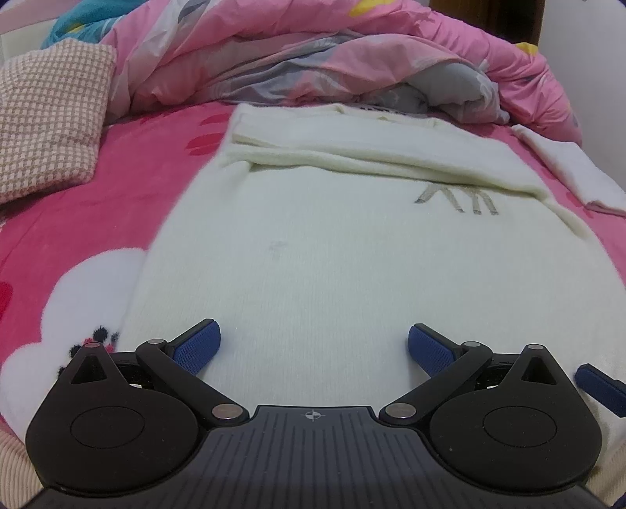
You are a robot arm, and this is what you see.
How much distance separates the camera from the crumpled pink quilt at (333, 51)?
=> 17.3 inches
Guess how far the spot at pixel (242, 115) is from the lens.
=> 12.9 inches
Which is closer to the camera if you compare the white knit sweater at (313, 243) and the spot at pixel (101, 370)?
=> the spot at pixel (101, 370)
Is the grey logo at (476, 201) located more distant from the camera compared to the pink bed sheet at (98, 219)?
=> yes
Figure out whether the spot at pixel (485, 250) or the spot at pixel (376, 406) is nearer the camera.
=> the spot at pixel (376, 406)
